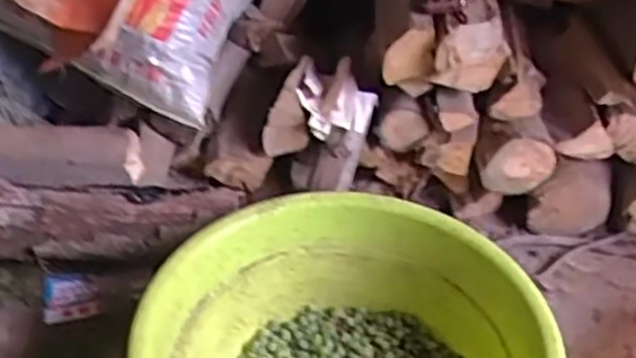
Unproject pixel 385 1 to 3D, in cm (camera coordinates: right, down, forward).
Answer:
(10.8, -28.7, 124.3)

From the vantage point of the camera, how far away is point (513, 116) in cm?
108.1

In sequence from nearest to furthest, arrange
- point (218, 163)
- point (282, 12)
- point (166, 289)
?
point (166, 289), point (218, 163), point (282, 12)

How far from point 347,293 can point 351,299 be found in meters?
0.012

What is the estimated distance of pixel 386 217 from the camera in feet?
3.161

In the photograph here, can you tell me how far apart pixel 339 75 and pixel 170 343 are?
0.436 m

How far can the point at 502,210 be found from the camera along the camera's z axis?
3.872 ft

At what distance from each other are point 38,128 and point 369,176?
0.522 m

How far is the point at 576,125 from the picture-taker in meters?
1.067

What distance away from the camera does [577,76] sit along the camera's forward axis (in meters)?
1.102

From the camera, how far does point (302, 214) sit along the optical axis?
0.988 m

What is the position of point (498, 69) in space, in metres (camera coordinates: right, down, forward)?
(0.237, -0.143, 1.012)

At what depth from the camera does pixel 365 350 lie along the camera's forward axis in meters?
0.991

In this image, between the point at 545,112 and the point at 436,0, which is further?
the point at 545,112

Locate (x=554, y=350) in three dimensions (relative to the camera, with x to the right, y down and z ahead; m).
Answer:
(0.251, 0.183, 0.825)

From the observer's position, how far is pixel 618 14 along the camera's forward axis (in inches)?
41.37

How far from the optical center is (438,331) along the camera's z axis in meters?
1.014

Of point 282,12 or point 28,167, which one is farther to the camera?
point 282,12

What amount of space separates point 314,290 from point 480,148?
318 millimetres

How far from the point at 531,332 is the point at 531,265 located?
0.305 meters

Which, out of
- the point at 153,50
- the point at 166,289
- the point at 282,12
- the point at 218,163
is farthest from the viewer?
the point at 282,12

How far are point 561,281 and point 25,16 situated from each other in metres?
0.837

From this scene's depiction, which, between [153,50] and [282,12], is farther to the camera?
[282,12]
